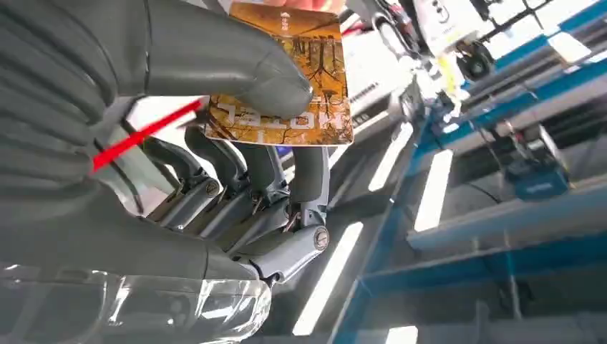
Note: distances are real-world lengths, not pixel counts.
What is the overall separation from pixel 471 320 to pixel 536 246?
58.1 centimetres

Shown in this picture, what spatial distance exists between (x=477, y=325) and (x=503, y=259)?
435 millimetres

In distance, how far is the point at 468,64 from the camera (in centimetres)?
178.5

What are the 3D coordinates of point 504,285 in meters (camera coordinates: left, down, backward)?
(-1.257, 0.694, -1.919)

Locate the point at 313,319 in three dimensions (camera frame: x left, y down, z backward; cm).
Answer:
(-7.8, 118.8, -252.3)

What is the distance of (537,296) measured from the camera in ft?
5.763

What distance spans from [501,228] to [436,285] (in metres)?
0.590

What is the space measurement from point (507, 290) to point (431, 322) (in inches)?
19.78

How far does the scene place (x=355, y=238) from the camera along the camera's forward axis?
10.808ft

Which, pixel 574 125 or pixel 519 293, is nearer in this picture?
pixel 519 293

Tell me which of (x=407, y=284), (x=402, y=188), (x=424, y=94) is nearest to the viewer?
(x=407, y=284)

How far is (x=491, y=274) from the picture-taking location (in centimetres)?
198.2

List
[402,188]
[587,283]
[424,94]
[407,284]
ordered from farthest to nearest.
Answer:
[424,94] → [402,188] → [407,284] → [587,283]

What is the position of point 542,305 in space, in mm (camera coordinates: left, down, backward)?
(-1321, 726, -1700)

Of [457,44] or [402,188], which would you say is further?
[402,188]

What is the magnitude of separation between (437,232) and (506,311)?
27.67 inches

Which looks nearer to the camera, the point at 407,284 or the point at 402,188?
the point at 407,284

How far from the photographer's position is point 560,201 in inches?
72.32

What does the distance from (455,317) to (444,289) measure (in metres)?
0.240

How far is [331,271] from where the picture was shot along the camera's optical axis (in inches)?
118.33

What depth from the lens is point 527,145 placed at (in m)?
1.735

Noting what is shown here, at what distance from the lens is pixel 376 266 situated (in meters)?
2.580

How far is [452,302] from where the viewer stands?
2037 millimetres
